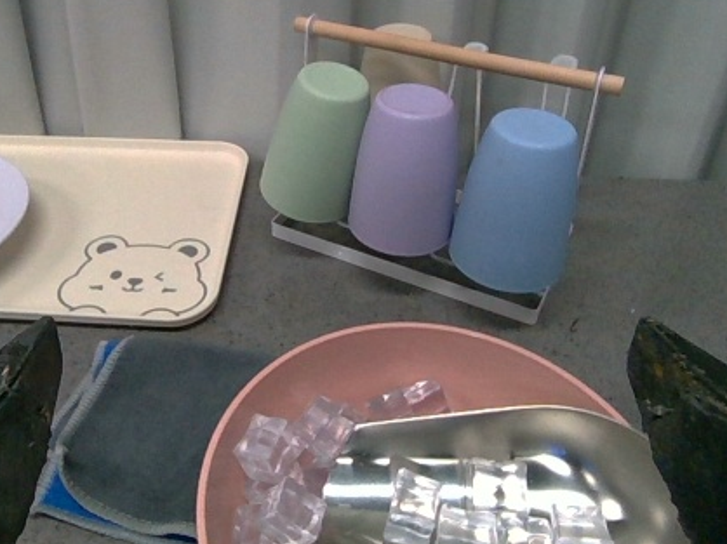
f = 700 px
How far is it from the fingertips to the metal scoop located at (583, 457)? Approx. 25.1 centimeters
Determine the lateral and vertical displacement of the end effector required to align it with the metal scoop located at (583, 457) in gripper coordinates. Right by 12.4 centimeters, then down by 18.1 centimeters
